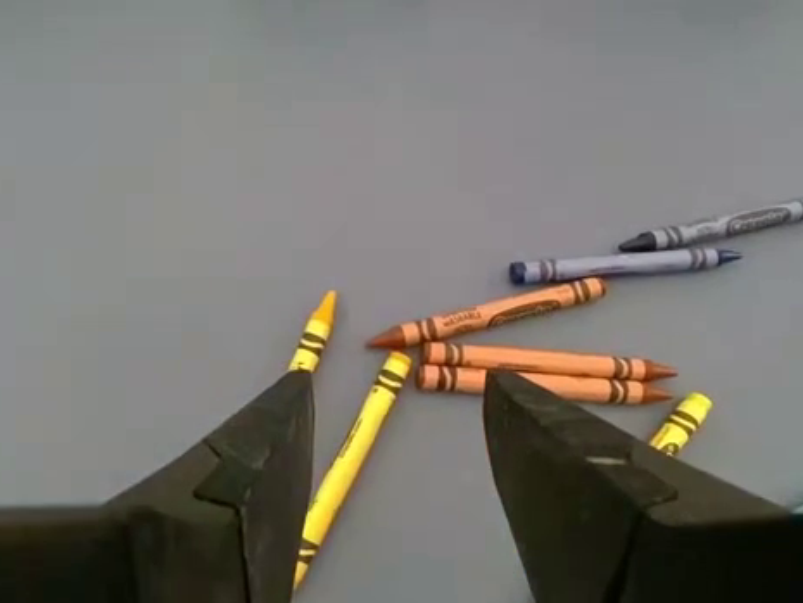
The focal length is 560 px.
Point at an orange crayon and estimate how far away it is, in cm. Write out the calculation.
Location: (586, 291)
Endpoints: (368, 345), (604, 286)
Size in pixels = √((604 - 368)² + (345 - 286)²) = 243 px
True size ≈ 9.2 cm
Distance = focal length × true size / size in pixels = 560 × 9.2 / 243 = 21.2 cm
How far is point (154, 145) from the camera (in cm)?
23.0
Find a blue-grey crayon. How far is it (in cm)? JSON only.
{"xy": [717, 227], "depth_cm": 22.0}
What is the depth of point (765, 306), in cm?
21.4
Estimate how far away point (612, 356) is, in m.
0.20
